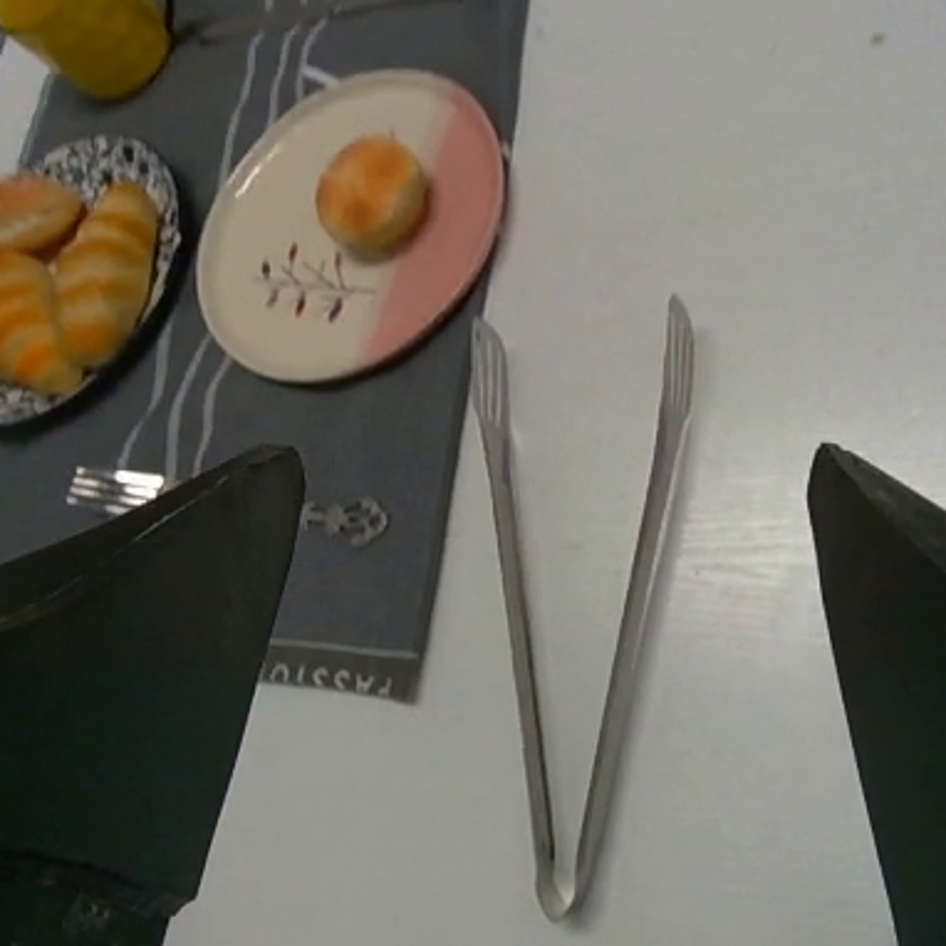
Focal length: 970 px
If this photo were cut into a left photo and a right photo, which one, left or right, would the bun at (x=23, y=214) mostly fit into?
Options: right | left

left

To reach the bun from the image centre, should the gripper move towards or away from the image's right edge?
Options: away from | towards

away from

